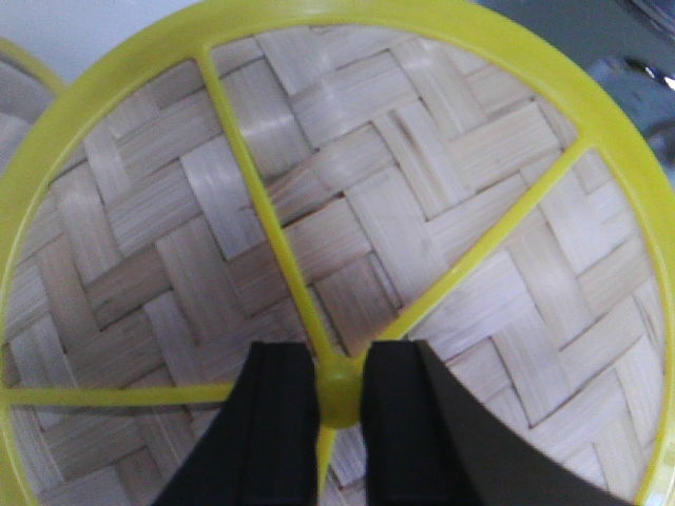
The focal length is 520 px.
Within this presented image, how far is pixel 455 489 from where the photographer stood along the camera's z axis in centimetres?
7.4

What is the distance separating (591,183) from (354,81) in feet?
0.234

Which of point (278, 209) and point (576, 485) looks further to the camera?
point (278, 209)

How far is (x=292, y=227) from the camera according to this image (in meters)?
0.128

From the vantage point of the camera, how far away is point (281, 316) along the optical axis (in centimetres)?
12.6

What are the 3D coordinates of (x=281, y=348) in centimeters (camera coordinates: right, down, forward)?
(-1.1, 2.2, 10.7)

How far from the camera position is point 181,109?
13.7 cm

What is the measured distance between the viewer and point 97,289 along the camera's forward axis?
130 mm

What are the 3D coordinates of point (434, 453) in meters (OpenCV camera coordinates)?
(0.016, 0.034, 0.083)

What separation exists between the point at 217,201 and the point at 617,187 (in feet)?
0.364

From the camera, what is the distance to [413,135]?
5.46 inches

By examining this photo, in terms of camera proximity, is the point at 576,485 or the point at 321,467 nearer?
the point at 576,485

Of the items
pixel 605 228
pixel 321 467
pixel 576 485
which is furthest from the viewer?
pixel 605 228

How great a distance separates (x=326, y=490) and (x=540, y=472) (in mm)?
62

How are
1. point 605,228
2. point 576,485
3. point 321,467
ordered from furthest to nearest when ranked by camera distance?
point 605,228 > point 321,467 > point 576,485

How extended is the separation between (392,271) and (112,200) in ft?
0.243

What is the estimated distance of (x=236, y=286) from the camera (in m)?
0.128

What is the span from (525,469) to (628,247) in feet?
0.318

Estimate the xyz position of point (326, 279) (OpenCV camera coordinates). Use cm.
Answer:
(-0.2, 1.0, 12.6)

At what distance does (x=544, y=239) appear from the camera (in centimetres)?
13.8

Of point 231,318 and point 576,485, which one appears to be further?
point 231,318

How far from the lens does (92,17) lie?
381 millimetres

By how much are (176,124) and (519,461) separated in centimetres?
11.1
